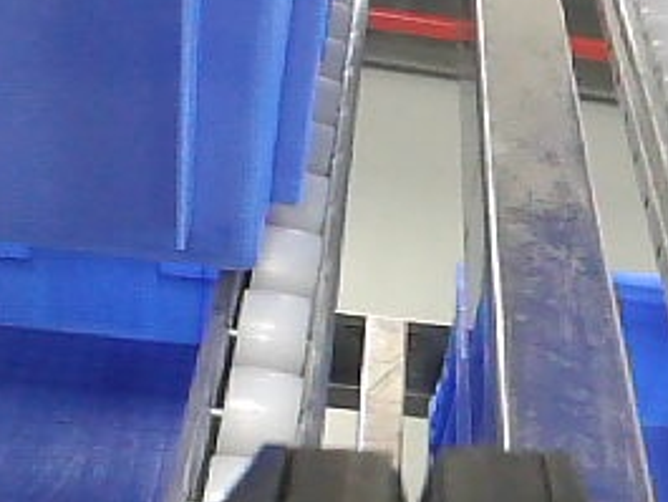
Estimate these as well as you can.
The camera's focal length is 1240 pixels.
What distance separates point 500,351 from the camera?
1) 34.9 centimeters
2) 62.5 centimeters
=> 1) 34.9 centimeters
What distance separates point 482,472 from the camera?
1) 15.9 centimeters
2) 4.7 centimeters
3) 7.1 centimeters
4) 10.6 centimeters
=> 4) 10.6 centimeters
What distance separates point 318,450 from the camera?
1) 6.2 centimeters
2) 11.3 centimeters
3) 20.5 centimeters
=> 2) 11.3 centimeters
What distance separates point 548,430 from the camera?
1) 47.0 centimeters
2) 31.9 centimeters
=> 2) 31.9 centimeters
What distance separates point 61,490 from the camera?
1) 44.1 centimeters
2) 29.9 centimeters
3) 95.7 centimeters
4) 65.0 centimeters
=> 3) 95.7 centimeters
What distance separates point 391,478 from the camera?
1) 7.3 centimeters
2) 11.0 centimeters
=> 2) 11.0 centimeters
